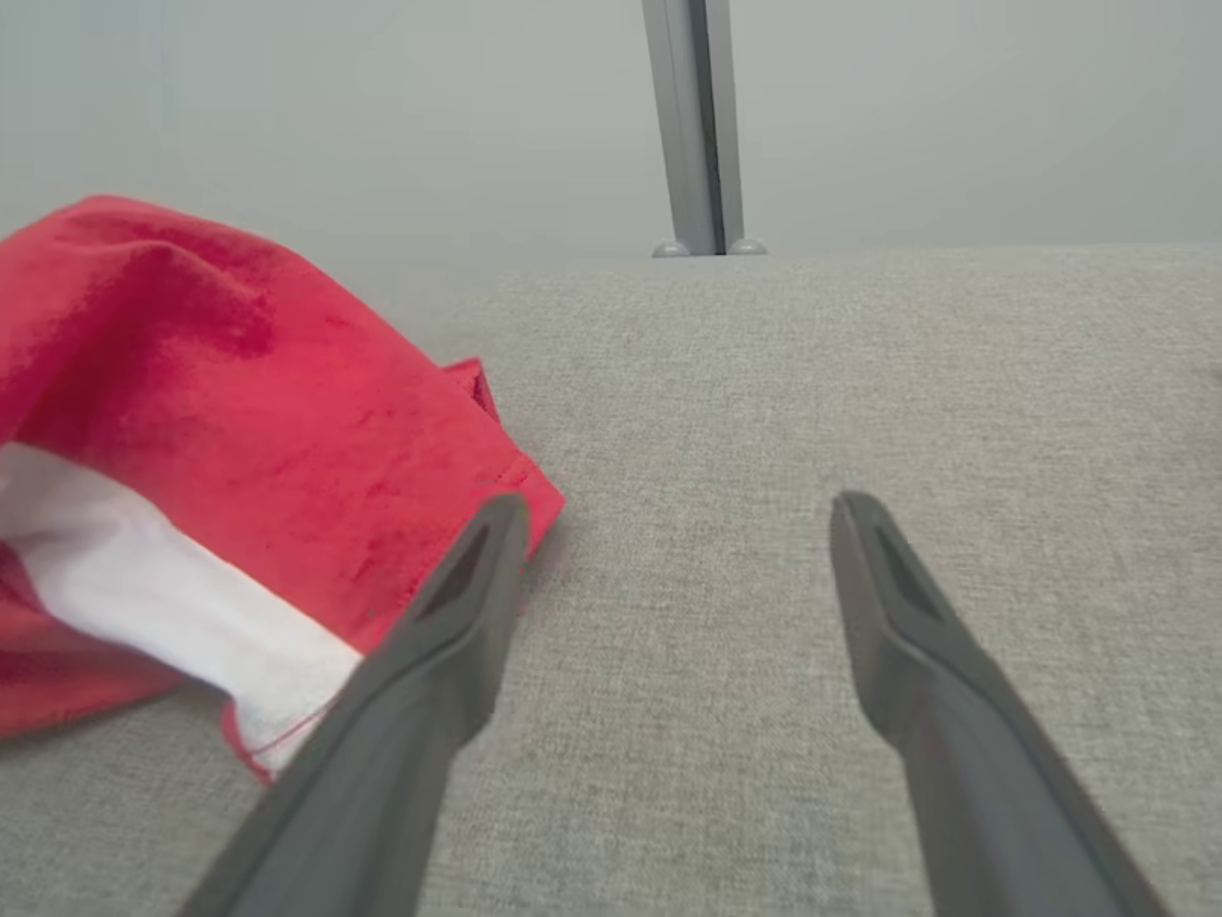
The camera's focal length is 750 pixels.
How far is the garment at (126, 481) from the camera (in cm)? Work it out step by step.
True size ≈ 12.0 cm
Edges: (121, 706), (134, 202)
Size in the image = √((134 − 121)² + (706 − 202)²) = 504 px
Distance from the camera = focal length × true size / size in the image = 750 × 12.0 / 504 = 17.9 cm
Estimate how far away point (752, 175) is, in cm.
64.9
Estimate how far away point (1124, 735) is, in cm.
14.1
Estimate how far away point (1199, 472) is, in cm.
19.5
